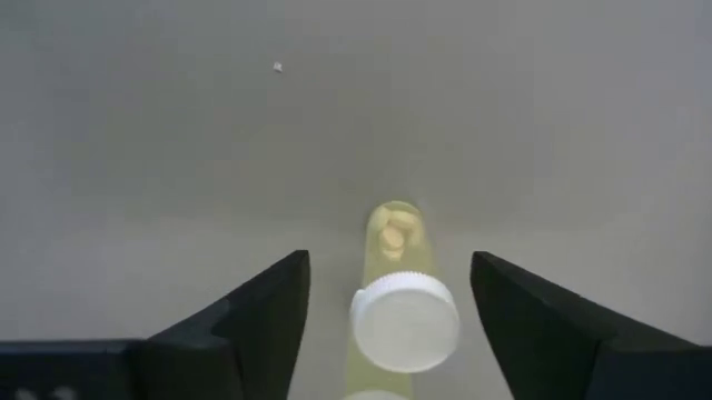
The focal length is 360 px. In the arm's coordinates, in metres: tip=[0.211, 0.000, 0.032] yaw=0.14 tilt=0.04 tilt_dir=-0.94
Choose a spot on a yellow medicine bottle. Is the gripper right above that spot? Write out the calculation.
Yellow medicine bottle: at (397, 291)
Where the gripper would land: (392, 266)
Error right in the picture ≈ -0.002 m
Error up in the picture ≈ 0.008 m, after correcting for the viewing angle (in raw pixels, the point is below the landing spot)
Picture right, in the arm's axes = (cos(yaw), sin(yaw)) = (cos(0.14), sin(0.14)) = (0.990, 0.140)
Picture up, in the arm's axes = (-sin(yaw), cos(yaw)) = (-0.140, 0.990)
Move = error right * picture right + error up * picture up = -0.002 * (0.990, 0.140) + 0.008 * (-0.140, 0.990) = (-0.003, 0.008) m
New position = tip + move = (0.211, 0.000) + (-0.003, 0.008) = (0.208, 0.008) m
Distance to move = sqrt((-0.003)^2 + 0.008^2) = 0.009 m
Lined up (within 0.02 m)? 0.009 < 0.02, so yes
